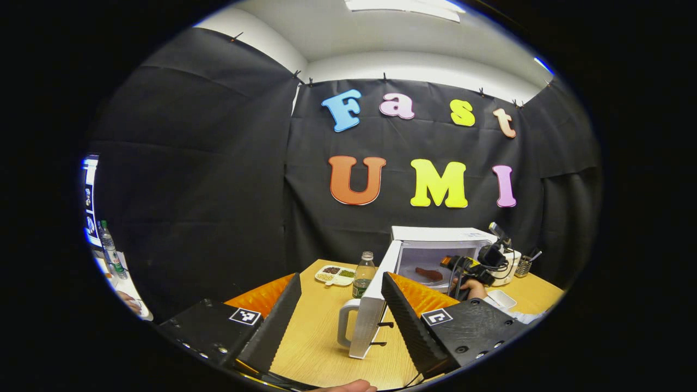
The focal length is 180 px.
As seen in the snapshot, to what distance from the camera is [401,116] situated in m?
0.92

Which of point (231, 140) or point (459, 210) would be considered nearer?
point (231, 140)

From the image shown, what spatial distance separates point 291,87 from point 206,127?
664 millimetres

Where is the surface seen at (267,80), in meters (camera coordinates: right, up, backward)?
(-0.456, 0.774, -0.711)

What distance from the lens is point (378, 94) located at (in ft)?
3.12

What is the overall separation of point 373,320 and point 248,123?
36.40 inches

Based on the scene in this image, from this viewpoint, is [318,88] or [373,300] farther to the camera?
[318,88]

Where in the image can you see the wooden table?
(316,349)

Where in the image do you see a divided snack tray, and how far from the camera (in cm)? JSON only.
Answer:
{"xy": [335, 274], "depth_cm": 60.9}

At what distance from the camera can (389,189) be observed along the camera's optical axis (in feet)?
2.91

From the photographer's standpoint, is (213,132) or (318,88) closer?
(213,132)

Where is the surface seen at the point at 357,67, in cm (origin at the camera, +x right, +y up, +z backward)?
(9.1, 120.6, -102.6)

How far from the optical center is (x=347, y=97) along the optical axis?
0.97 metres

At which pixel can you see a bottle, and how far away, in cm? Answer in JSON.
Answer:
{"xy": [360, 272], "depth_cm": 40.5}

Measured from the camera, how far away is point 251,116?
67.8 centimetres

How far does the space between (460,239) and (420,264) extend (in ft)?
0.79

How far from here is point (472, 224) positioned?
781 millimetres

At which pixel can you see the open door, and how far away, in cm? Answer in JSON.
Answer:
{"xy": [371, 310], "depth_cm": 16.7}

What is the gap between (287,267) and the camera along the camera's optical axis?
86.2 centimetres

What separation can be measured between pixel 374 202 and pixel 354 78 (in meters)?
1.06

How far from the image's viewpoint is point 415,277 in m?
0.55
